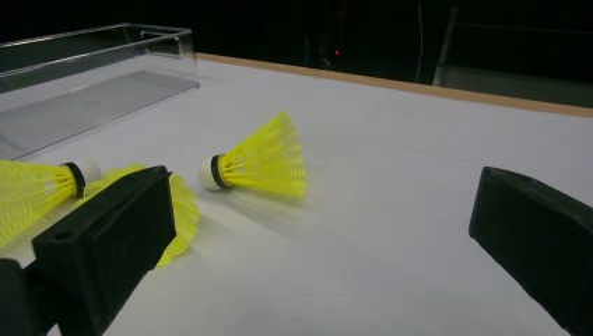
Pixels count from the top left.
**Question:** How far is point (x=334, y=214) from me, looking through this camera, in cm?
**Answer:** Roughly 21.6 cm from the viewpoint.

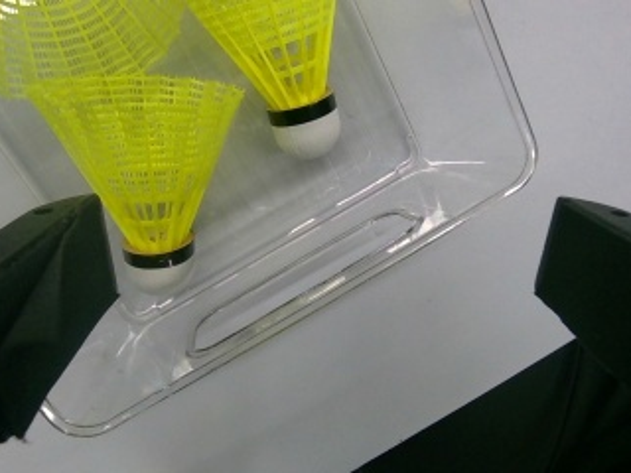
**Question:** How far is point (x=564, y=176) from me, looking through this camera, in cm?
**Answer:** Roughly 21.8 cm from the viewpoint.

